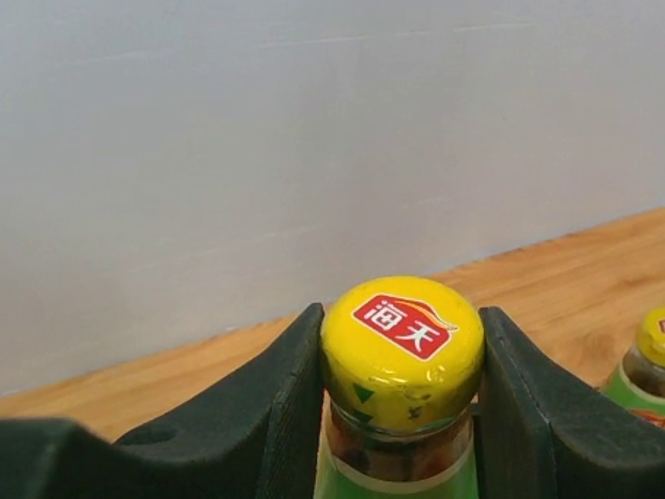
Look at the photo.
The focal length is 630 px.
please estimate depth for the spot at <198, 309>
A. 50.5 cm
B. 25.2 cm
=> A. 50.5 cm
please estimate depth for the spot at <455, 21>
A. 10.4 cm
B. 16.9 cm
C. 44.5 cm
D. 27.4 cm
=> C. 44.5 cm
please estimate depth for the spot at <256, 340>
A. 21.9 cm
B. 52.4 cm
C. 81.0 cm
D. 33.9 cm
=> B. 52.4 cm
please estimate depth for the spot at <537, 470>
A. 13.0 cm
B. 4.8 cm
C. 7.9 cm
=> C. 7.9 cm
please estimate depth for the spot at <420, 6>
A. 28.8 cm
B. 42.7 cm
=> B. 42.7 cm
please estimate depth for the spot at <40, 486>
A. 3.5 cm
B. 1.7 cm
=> A. 3.5 cm
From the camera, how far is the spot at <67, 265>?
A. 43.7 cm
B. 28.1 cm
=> A. 43.7 cm
